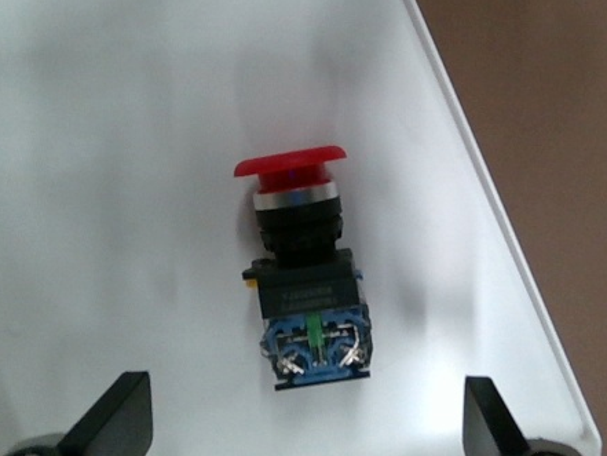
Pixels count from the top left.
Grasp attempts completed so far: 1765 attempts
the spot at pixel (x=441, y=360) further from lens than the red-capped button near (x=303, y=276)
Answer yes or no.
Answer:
Yes.
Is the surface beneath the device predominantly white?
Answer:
Yes, the surface beneath the device is predominantly white.
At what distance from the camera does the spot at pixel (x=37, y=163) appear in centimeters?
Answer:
22.1 centimetres.
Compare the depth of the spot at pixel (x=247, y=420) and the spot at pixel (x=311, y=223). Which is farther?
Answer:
The spot at pixel (x=247, y=420).
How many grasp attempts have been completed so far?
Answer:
1765 attempts
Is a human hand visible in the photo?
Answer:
No, there is no human hand visible in the photo.
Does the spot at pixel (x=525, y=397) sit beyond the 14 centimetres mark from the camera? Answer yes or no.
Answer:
Yes.
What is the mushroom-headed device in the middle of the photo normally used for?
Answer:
It is normally pressed to operate a switch, such as one that stops a machine.
